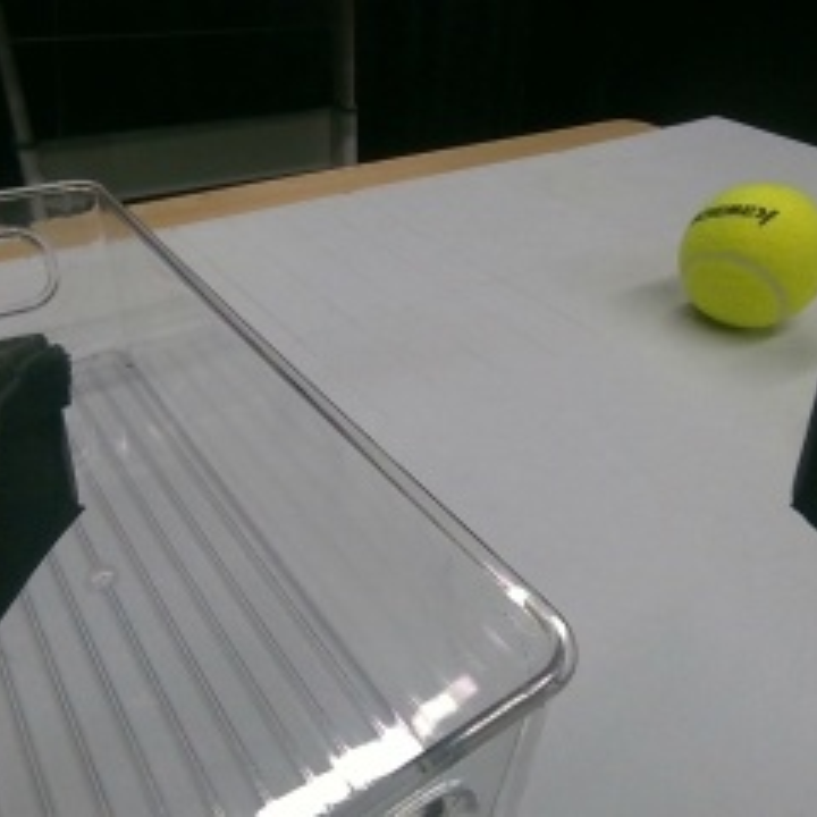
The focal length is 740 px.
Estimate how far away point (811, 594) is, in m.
0.216
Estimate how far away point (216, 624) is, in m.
0.197
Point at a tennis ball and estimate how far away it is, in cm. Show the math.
Pixel: (754, 253)
Opposite edges: (755, 185), (755, 328)
Size in pixels = 328 - 185 = 143 px
Actual size ~ 6.3 cm
Depth = focal length * actual size / size in pixels = 740 * 6.3 / 143 = 32.6 cm
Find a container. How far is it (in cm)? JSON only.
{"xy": [274, 651], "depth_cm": 19.0}
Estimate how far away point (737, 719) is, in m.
0.181
